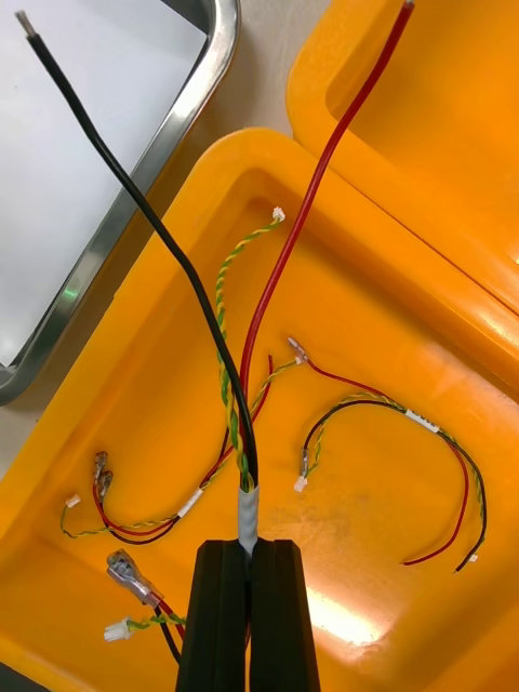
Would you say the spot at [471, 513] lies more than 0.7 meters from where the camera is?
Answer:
No
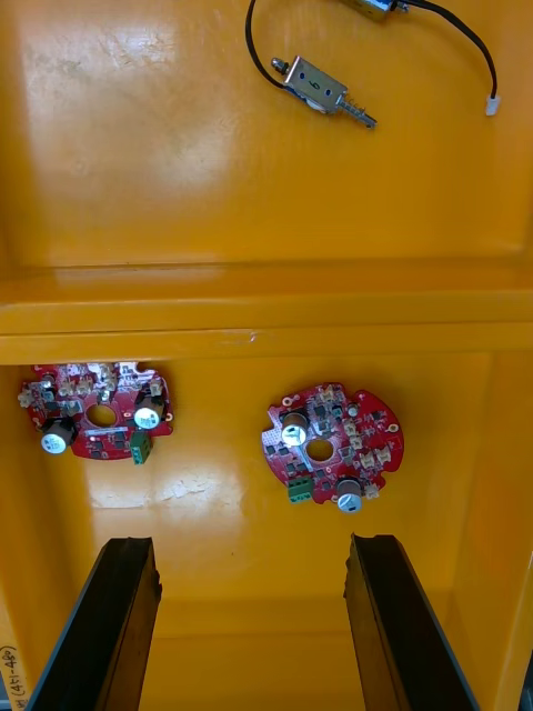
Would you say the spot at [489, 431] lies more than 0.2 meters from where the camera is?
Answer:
Yes
